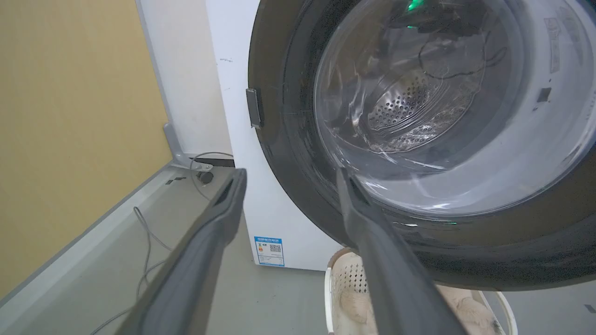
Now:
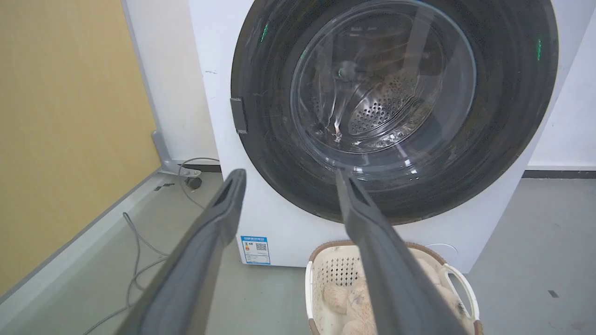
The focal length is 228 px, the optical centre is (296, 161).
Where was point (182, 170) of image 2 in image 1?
[194, 164]
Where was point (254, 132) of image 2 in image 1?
[270, 127]
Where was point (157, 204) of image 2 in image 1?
[168, 198]
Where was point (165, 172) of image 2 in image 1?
[176, 165]
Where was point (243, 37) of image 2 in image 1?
[263, 19]
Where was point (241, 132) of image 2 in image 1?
[255, 127]
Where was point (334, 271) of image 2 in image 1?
[353, 276]
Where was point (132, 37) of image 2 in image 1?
[143, 26]
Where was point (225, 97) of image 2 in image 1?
[240, 88]
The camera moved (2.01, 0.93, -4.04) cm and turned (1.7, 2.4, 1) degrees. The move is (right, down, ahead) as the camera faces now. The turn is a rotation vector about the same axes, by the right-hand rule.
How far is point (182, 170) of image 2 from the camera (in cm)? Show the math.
In image 1: (194, 164)
Lens distortion: small
Corrected for the turn = (194, 164) rotated by (-1.7, -2.4, -1) degrees = (182, 173)
Shift in y = 173 − 170 = 3 px, too small to triangulate
Estimated depth ≈ 109.7 cm
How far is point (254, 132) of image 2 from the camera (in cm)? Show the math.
In image 1: (270, 127)
Lens distortion: small
Corrected for the turn = (270, 127) rotated by (-1.7, -2.4, -1) degrees = (260, 134)
Shift in x = 260 − 254 = 6 px, too small to triangulate
Estimated depth ≈ 40.5 cm
